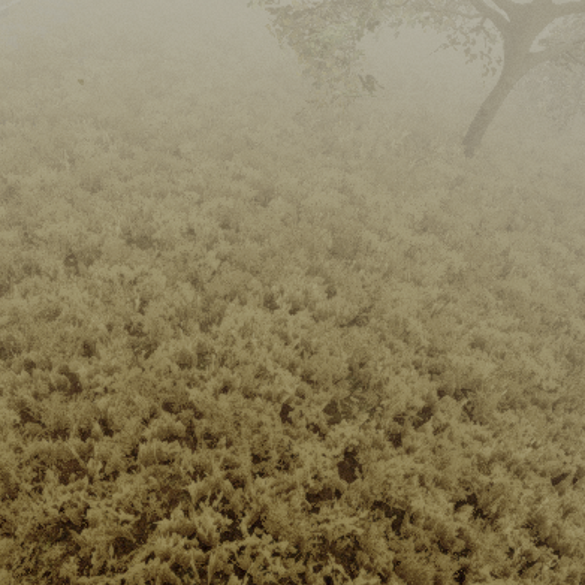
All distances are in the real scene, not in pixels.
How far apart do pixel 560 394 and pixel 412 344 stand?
2239 millimetres

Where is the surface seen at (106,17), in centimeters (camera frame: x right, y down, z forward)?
(-608, -903, 1561)

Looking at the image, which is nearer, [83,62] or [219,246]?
[219,246]

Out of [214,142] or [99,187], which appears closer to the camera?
[99,187]

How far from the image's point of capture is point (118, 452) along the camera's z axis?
198 inches

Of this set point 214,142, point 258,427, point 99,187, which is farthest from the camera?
point 214,142

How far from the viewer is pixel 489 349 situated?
7579 millimetres

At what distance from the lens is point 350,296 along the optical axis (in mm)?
7734

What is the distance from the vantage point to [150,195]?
9.23 meters

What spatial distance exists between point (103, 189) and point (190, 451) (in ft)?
18.1

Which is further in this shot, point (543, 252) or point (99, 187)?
point (543, 252)

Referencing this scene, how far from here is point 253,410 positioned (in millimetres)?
5496

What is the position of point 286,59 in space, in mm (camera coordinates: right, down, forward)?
(-203, -8008, 16382)

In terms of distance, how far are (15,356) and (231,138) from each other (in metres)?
7.70

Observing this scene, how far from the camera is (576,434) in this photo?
660cm

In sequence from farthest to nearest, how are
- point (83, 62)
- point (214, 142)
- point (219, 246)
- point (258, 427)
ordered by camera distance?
point (83, 62)
point (214, 142)
point (219, 246)
point (258, 427)

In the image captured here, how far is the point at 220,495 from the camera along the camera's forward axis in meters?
4.96

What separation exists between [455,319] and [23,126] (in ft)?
32.4

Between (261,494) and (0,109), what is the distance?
32.5ft

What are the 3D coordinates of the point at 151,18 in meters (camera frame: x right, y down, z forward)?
(-5.26, -10.24, 17.82)

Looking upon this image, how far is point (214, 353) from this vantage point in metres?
6.78

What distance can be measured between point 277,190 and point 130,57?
7.57 meters

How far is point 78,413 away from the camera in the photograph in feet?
17.7
